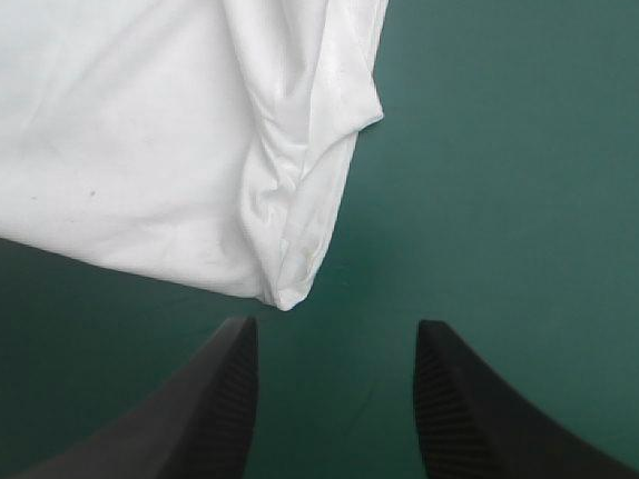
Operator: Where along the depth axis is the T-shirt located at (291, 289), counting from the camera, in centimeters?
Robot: 27 centimeters
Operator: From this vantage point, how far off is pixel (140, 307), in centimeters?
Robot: 28 centimeters
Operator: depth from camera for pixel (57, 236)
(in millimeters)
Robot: 266 millimeters
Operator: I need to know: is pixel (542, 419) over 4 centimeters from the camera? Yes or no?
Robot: yes
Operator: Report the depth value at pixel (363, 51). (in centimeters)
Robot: 26 centimeters
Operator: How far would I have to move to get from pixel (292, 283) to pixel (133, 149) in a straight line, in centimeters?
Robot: 10 centimeters
